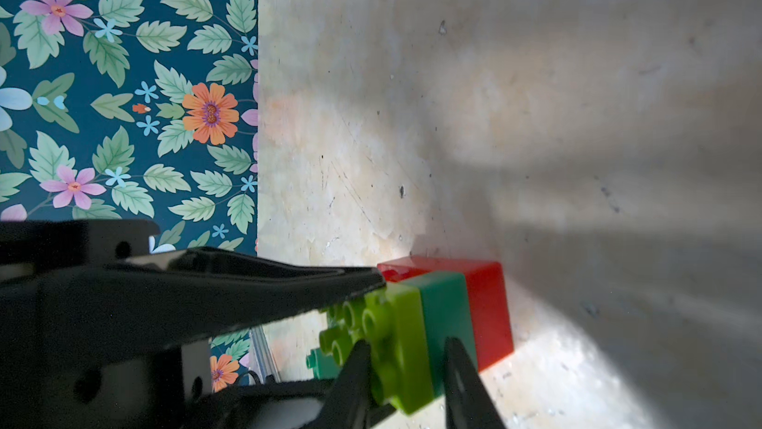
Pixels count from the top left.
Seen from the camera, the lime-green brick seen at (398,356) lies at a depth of 8.9 cm.
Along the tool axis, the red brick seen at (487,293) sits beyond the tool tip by 1.9 cm.
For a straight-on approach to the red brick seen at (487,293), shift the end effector 3.0 cm to the right and 0.5 cm up.
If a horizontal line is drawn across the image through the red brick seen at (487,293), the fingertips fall below it.
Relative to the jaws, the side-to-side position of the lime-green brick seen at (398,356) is 0.1 cm to the left.
